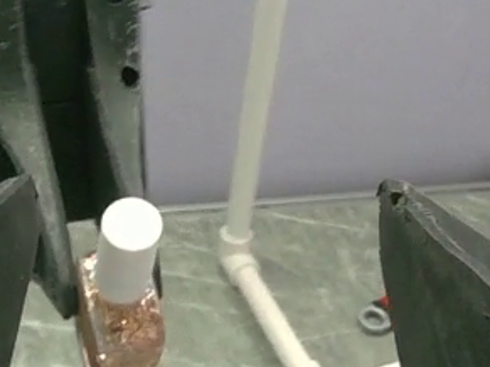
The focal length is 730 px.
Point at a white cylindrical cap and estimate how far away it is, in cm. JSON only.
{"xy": [130, 223], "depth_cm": 18.6}
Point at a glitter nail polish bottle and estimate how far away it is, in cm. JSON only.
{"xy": [120, 305], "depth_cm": 20.3}
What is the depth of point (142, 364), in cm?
21.2
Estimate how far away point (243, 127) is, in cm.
69.2
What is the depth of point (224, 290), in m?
0.757
